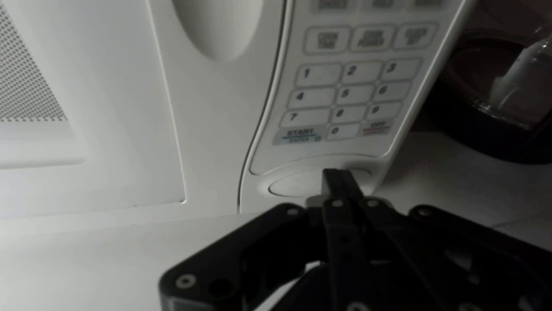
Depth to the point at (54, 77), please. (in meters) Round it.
Roughly 0.11 meters.
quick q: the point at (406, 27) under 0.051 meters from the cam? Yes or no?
no
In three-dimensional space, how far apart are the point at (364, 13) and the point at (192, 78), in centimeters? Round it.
About 7 centimeters apart.
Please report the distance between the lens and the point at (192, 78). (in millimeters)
Roughly 122 millimeters from the viewpoint.
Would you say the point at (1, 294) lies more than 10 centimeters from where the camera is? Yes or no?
yes
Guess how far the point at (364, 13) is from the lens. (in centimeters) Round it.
Close to 12 centimeters.
